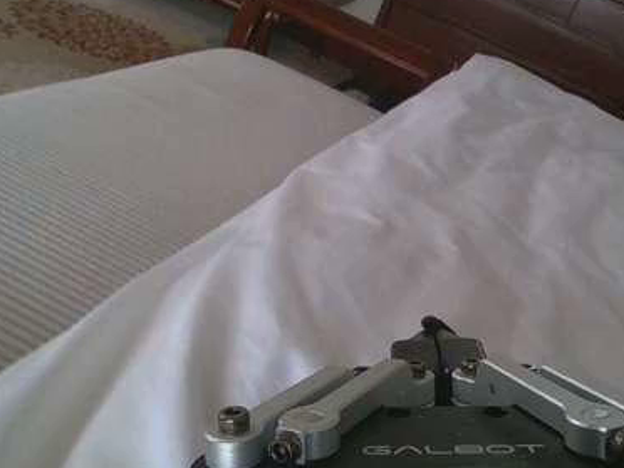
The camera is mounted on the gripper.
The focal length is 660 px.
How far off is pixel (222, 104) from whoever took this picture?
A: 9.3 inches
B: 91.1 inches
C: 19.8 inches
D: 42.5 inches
D
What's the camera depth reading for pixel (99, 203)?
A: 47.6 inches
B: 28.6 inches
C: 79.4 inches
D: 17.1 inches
B
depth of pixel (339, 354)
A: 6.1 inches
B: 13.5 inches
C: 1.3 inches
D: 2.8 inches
B
